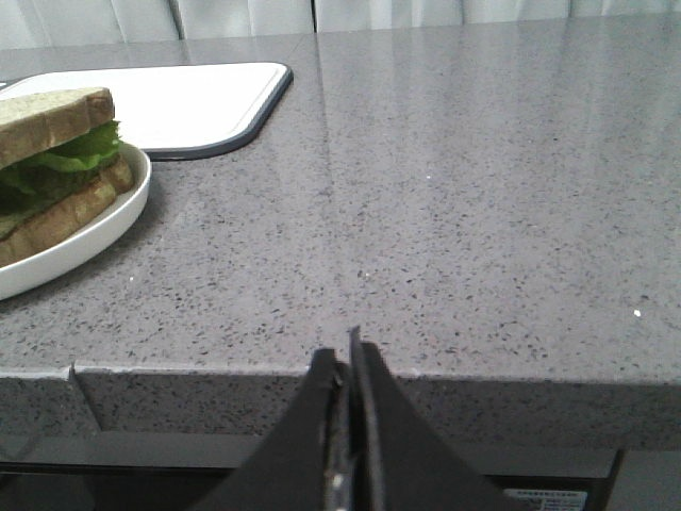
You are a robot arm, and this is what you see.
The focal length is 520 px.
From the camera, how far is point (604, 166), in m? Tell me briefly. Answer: Depth: 0.323 m.
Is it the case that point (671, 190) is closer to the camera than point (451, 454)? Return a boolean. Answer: False
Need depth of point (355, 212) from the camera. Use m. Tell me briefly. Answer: 0.298 m, roughly.
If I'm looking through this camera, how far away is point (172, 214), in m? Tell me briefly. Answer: Approximately 0.312 m.
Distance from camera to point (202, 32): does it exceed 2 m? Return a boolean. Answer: False
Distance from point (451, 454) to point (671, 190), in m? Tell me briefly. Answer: Around 0.284 m, point to point.
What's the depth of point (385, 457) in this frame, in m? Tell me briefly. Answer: Around 0.072 m.
